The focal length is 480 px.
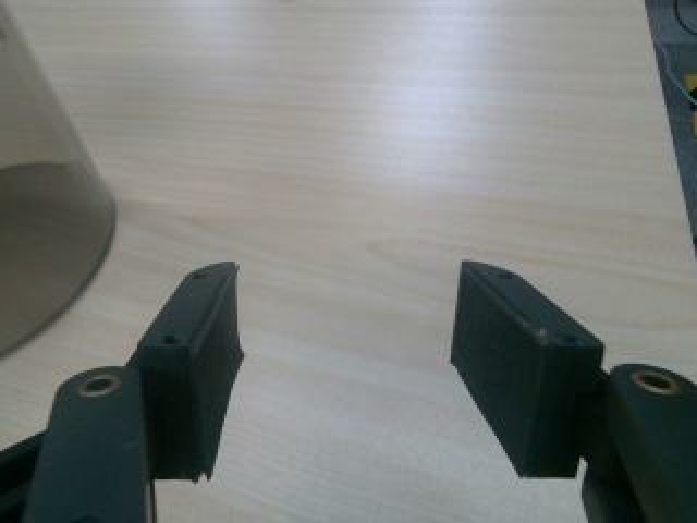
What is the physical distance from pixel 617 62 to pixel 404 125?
0.434 feet

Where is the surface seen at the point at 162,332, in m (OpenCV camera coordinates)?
(-0.029, 0.011, 0.071)

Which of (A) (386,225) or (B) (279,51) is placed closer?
(A) (386,225)

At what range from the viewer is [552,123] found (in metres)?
0.260

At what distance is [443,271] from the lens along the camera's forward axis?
0.208 metres

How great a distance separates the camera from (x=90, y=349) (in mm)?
194

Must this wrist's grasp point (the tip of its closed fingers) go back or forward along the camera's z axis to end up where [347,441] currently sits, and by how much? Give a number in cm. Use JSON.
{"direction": "forward", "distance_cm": 5.5}

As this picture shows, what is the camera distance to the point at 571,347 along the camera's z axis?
0.072 m

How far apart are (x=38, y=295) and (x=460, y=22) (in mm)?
310

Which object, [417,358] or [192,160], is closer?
[417,358]

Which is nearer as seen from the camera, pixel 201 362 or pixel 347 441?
pixel 201 362

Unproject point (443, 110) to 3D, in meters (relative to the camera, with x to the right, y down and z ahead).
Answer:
(0.053, -0.086, 0.275)

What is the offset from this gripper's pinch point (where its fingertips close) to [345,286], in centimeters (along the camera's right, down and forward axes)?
(0.0, 0.4, 9.3)

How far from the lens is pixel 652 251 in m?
0.206

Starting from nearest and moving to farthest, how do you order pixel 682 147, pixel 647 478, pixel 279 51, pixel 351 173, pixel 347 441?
1. pixel 647 478
2. pixel 347 441
3. pixel 351 173
4. pixel 279 51
5. pixel 682 147

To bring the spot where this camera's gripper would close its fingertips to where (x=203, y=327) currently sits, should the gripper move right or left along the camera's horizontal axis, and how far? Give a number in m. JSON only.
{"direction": "left", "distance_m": 0.021}

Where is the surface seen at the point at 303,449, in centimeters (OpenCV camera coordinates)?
(-1.6, 6.7, 16.6)

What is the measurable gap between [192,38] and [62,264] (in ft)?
0.762

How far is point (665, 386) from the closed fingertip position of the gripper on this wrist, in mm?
64

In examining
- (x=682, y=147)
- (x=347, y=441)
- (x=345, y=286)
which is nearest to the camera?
(x=347, y=441)

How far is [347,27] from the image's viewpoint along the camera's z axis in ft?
1.126

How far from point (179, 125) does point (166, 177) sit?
49mm

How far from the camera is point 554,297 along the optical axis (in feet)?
0.645

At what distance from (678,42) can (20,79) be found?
1.694 m

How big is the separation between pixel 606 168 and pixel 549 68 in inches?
3.48

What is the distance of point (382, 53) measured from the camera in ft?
1.041

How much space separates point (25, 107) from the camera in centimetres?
18.0
